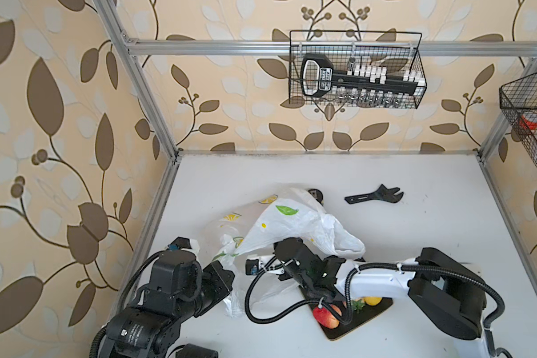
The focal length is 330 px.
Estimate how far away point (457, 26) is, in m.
0.902
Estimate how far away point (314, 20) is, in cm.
89.5
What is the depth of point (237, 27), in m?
0.916
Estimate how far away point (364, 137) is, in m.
1.218
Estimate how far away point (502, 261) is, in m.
0.952
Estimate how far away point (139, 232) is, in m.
1.073
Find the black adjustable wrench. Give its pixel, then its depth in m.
(392, 195), 1.095 m
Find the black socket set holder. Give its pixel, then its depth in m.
(319, 75), 0.856 m
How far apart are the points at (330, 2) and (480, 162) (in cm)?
79.3
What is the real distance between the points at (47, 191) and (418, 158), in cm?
111.5
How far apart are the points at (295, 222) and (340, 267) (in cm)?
21.8
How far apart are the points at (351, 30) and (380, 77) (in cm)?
18.9
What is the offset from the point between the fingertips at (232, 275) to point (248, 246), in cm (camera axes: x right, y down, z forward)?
2.5, -5.5, 4.7
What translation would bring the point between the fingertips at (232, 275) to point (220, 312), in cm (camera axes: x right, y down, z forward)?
-0.9, 5.5, -6.2
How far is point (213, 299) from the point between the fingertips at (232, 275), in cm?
11.0
